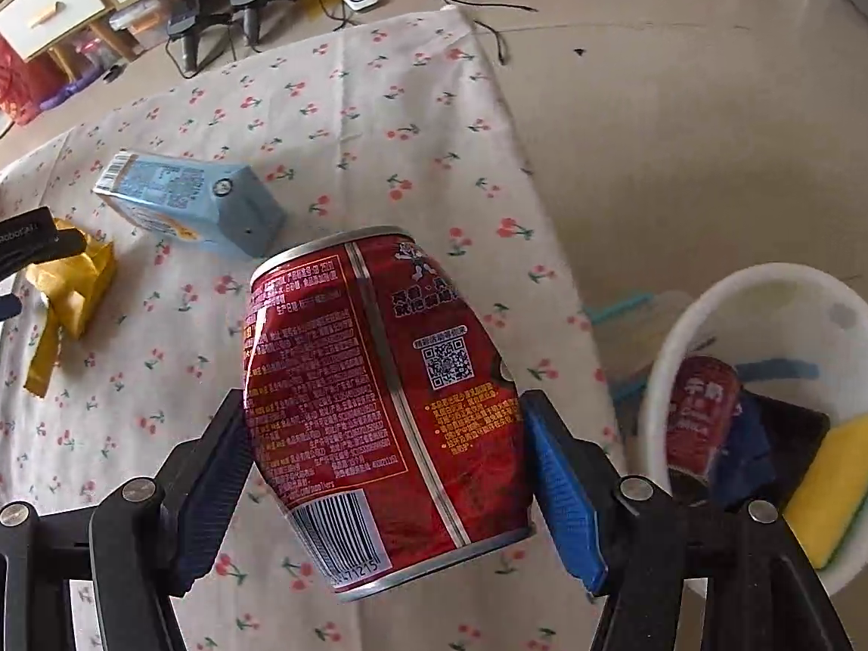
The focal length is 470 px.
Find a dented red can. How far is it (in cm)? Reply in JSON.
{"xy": [379, 404], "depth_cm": 9.6}
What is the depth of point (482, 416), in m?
0.097
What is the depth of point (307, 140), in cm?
28.1
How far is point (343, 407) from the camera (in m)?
0.096
